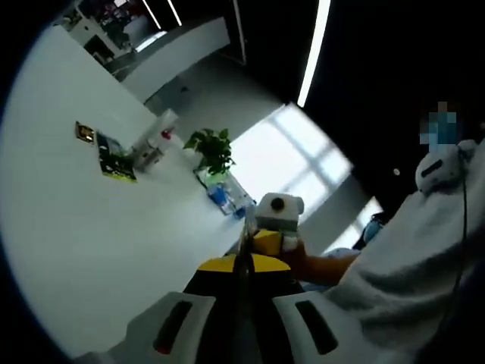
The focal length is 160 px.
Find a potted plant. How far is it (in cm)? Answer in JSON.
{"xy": [213, 144], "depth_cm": 112.2}
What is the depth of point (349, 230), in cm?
223.9
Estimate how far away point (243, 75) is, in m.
2.881
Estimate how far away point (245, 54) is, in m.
2.570
